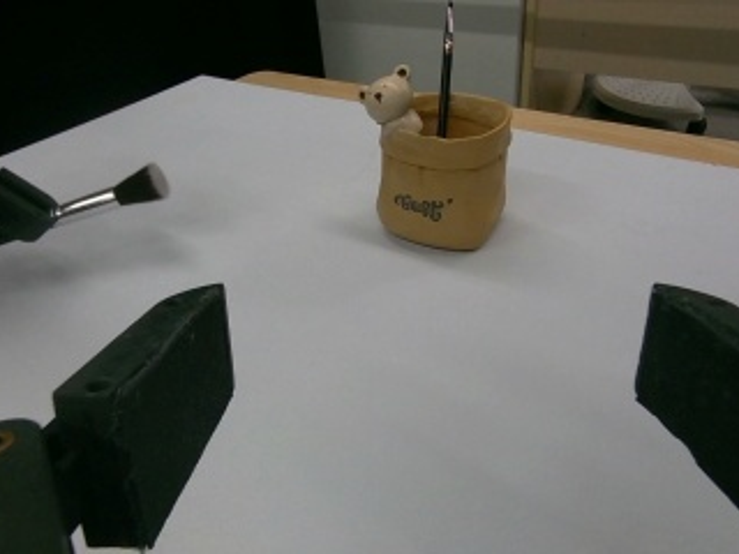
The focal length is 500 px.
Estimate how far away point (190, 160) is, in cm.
46.4
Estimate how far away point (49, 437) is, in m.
0.063
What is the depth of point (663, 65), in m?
1.269
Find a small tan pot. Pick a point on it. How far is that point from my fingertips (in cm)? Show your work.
Where the fingertips would meet: at (428, 315), depth ≈ 11.2 cm
Small tan pot: at (442, 174), depth ≈ 28.3 cm
Forward = object depth - fingertip depth = 28.3 - 11.2 = 17.1 cm
Right of the fingertips ≈ 2.2 cm
Down from the fingertips ≈ -6.7 cm
Distance = sqrt(forward^2 + right^2 + down^2) = sqrt(17.1^2 + 2.2^2 + (-6.7)^2) = 18.5 cm
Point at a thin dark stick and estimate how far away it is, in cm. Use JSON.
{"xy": [446, 98], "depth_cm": 31.5}
